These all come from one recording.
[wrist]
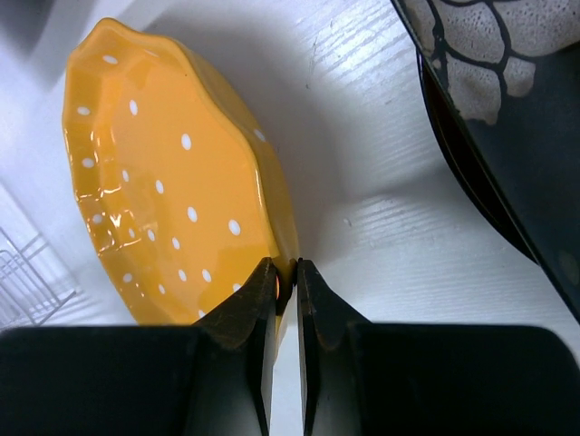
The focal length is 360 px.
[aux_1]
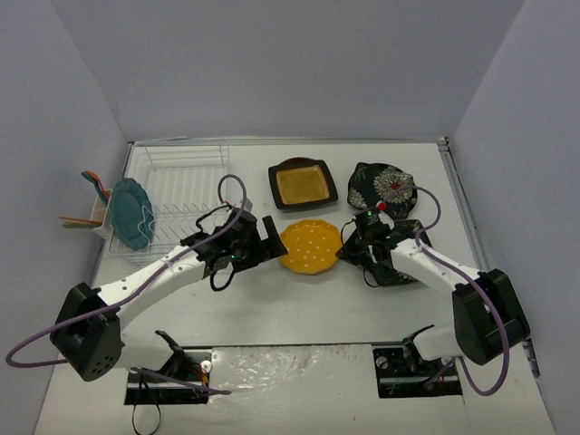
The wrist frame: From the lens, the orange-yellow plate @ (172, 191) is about 21.7 cm away.
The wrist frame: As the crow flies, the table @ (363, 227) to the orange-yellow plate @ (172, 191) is 11.6 cm.
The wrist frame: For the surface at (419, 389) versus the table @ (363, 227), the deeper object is the table @ (363, 227).
